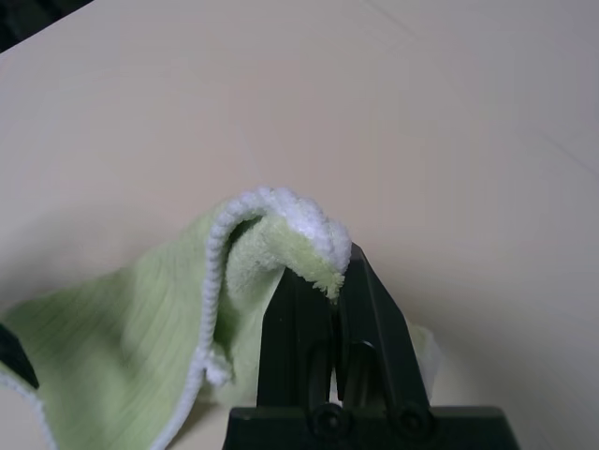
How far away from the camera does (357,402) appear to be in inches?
3.52

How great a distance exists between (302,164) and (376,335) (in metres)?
0.282

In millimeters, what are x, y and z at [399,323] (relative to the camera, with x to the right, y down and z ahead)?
(25, 24, 89)

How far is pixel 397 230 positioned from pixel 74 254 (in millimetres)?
304

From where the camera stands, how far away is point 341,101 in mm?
374

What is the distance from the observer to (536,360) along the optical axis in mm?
276

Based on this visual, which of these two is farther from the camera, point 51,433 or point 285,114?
point 285,114

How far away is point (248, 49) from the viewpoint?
16.55 inches

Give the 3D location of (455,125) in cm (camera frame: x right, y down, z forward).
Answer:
(15.2, -9.4, 34.6)

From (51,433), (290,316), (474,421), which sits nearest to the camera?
(474,421)

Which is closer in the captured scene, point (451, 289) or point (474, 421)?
point (474, 421)

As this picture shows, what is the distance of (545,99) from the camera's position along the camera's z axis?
34.2 cm

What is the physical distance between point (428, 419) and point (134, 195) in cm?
35.8

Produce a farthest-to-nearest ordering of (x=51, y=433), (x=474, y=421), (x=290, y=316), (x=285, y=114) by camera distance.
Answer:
(x=285, y=114), (x=51, y=433), (x=290, y=316), (x=474, y=421)

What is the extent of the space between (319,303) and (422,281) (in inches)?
9.14

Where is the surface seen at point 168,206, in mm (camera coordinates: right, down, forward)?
(-121, -17, 355)

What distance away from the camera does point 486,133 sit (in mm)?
338

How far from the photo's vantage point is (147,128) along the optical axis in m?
0.396

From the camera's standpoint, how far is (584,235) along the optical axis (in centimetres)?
29.7

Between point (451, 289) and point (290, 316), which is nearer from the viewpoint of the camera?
point (290, 316)

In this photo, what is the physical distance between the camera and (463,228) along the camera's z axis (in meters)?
0.313

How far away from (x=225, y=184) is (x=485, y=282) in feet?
0.806

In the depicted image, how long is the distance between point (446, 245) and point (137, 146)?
322 mm
